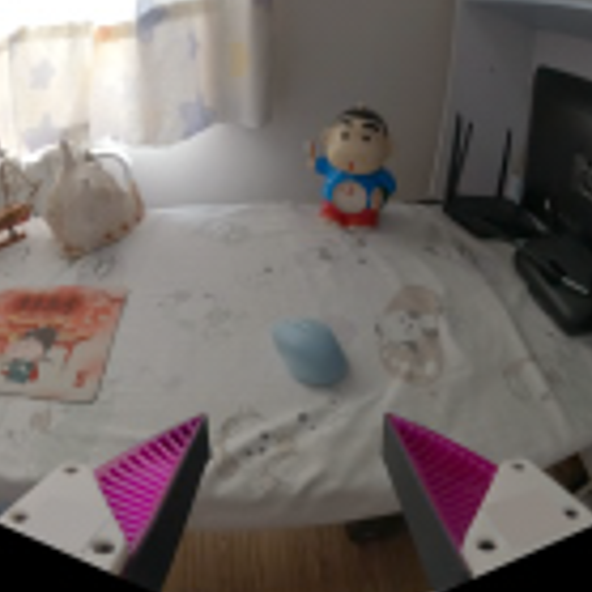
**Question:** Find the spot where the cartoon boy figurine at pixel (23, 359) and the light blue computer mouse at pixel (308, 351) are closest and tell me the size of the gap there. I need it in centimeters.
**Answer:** 28.8 cm

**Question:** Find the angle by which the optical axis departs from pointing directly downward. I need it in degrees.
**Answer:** 51 deg

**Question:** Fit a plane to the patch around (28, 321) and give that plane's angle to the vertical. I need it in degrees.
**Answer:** 89 deg

